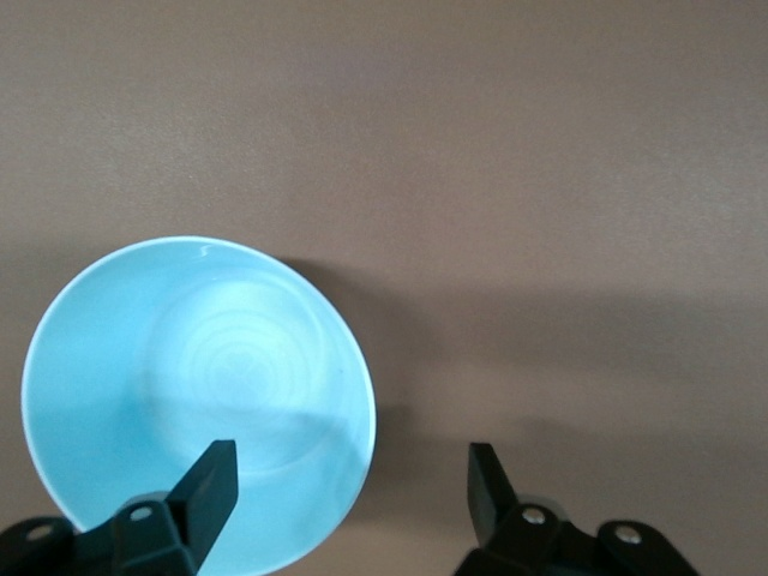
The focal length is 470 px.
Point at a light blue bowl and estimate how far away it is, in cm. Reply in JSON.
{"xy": [185, 342], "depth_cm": 19.2}
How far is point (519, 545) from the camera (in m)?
0.098
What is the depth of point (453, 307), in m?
0.189
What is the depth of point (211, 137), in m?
0.187
